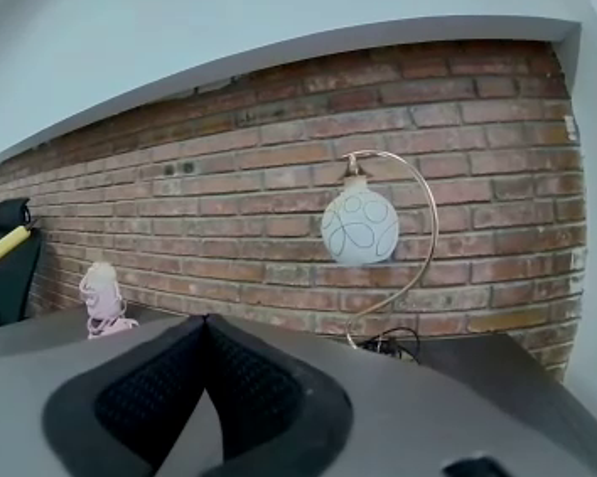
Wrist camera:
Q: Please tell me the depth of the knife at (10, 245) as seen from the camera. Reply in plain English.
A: 0.127m, roughly.
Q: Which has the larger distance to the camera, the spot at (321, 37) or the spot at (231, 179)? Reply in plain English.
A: It's the spot at (231, 179).
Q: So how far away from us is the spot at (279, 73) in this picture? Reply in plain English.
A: 0.586m.
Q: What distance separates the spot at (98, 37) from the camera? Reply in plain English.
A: It's roughly 0.490m from the lens.
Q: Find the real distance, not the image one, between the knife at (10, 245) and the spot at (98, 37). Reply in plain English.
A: Estimated: 0.851m.
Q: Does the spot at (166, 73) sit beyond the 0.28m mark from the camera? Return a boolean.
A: True
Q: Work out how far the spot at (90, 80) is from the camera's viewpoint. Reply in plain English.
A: 0.517m or so.
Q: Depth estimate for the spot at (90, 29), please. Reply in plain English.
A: That's 0.487m.
